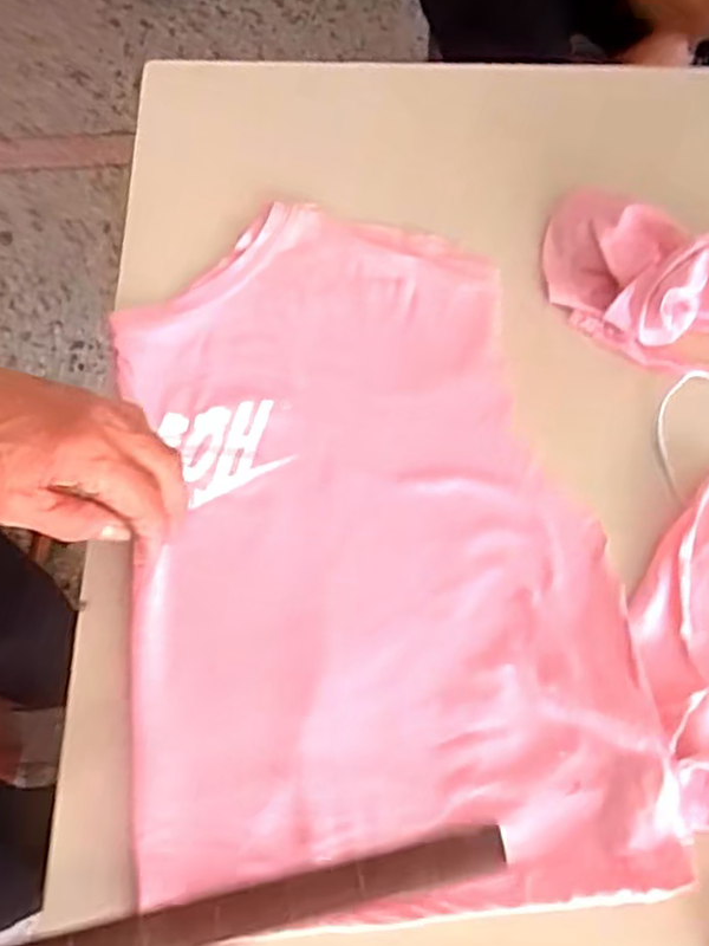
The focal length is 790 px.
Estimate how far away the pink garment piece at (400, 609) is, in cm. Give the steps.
Opposite edges: (396, 231), (396, 924)
Real span ≈ 39.9 cm
Apparent span = 924 − 231 = 693 px
Distance from the camera = focal length × real span / apparent span = 790 × 39.9 / 693 = 45.5 cm
